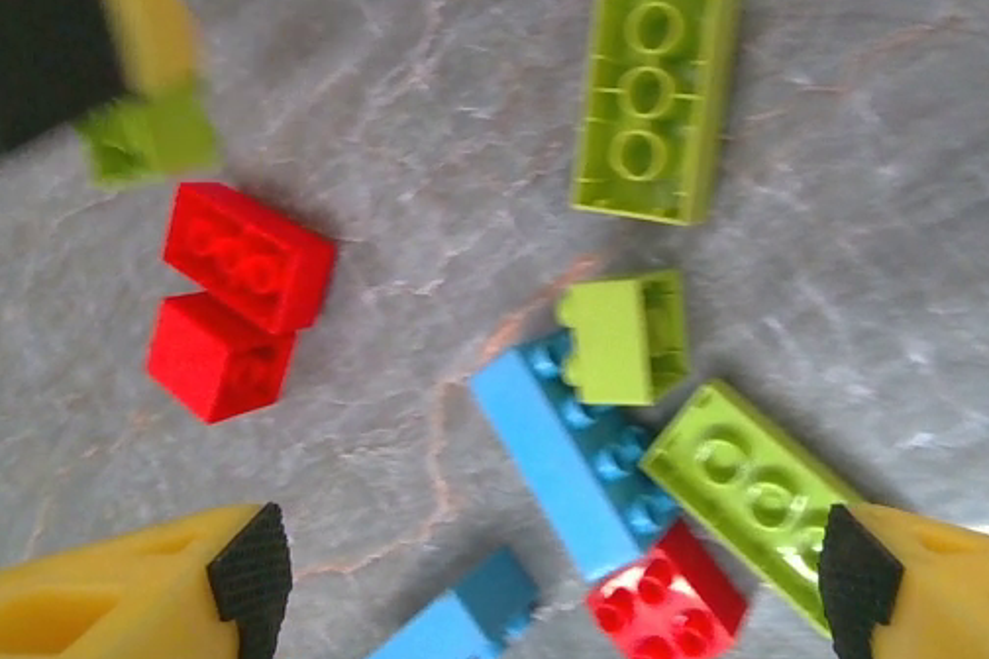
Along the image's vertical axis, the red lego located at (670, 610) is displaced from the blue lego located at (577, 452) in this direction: down.
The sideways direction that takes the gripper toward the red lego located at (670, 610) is right.
